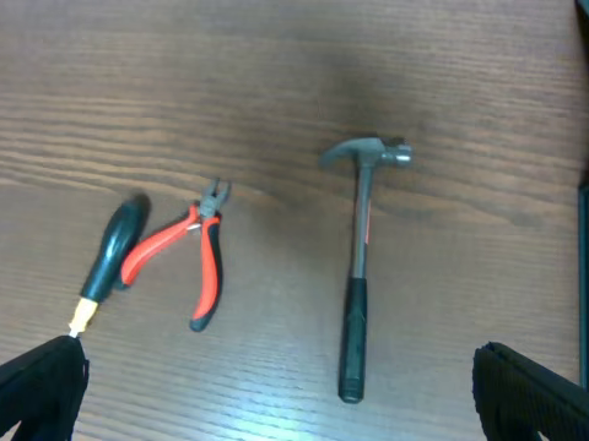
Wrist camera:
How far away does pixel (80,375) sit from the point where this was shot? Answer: Roughly 3.7 in.
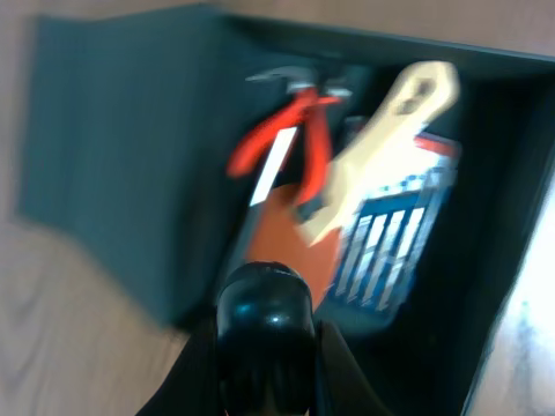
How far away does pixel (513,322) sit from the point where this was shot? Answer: Roughly 9.7 in.
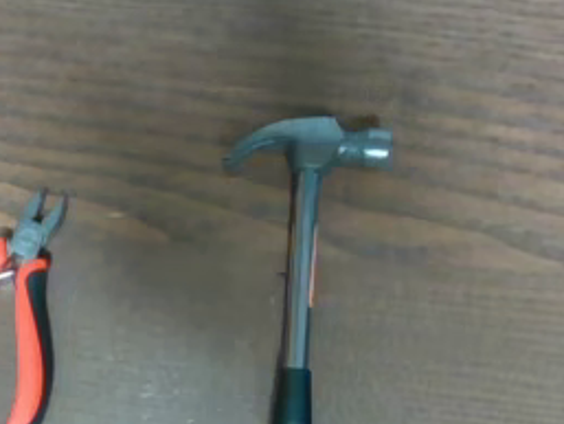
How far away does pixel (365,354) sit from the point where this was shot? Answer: Roughly 11.4 in.
